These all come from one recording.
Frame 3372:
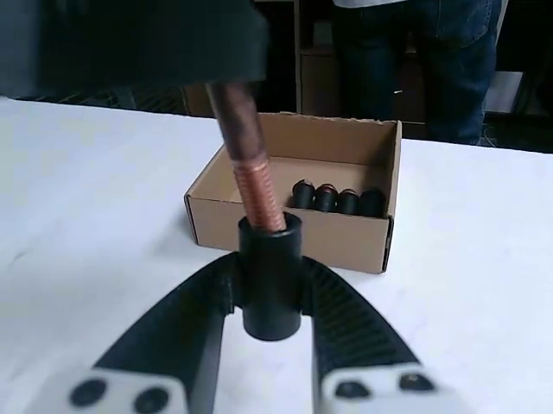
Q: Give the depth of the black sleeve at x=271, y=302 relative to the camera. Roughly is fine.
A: 120 mm
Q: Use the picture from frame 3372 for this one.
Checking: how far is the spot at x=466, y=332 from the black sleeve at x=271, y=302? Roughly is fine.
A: 175 mm
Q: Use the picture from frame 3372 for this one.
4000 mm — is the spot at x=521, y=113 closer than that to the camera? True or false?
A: True
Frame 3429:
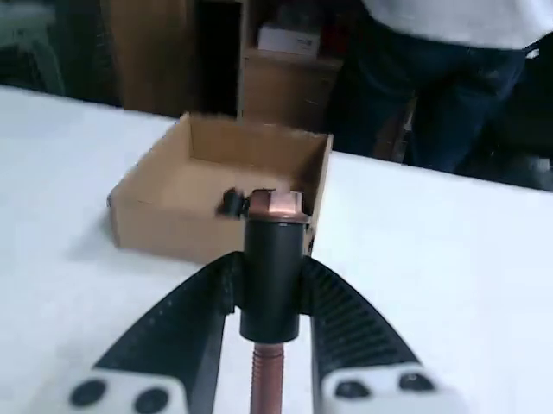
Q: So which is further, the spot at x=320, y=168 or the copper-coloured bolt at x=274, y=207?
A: The spot at x=320, y=168
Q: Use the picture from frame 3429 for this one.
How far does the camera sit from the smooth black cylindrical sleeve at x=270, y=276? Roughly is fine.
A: 118 mm
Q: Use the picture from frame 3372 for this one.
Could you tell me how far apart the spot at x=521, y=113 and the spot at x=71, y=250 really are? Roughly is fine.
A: 2017 mm
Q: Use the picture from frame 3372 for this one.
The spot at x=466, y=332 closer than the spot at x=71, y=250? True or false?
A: True
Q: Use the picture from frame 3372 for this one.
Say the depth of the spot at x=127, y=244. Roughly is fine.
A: 323 mm
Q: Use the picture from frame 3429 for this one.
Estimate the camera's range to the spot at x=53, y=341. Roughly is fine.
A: 243 mm
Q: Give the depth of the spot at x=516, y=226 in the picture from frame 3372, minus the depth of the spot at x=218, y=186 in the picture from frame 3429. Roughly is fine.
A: -85 mm
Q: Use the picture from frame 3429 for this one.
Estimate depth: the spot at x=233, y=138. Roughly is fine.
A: 404 mm
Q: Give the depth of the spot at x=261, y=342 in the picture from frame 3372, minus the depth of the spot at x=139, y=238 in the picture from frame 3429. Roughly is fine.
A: -51 mm
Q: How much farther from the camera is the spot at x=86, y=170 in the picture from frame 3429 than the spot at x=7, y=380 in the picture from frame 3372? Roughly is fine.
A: 178 mm
